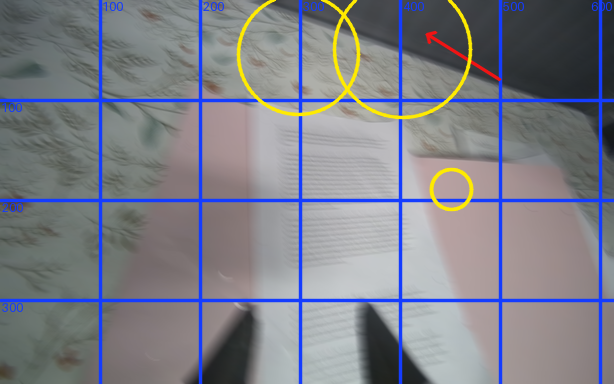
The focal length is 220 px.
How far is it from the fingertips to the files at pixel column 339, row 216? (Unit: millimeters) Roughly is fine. Approx. 163 mm.
